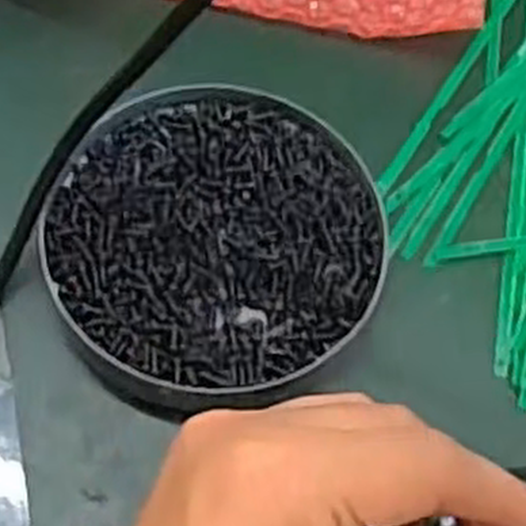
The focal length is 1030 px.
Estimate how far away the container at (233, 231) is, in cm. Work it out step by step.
Edges: (37, 248), (390, 248)
Physical size ≈ 12.0 cm
Size in pixels = 390 - 37 = 353 px
Distance = focal length × physical size / size in pixels = 1030 × 12.0 / 353 = 35.0 cm
